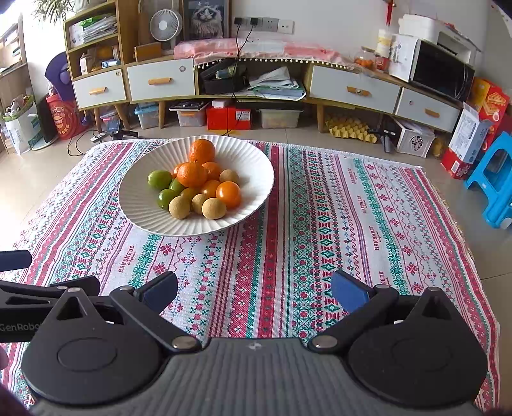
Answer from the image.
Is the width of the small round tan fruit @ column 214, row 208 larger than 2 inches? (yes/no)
no
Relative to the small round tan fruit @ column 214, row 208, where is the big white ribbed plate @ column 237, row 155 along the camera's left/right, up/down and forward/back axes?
0.7 inches to the right, 3.3 inches up, 3.7 inches forward
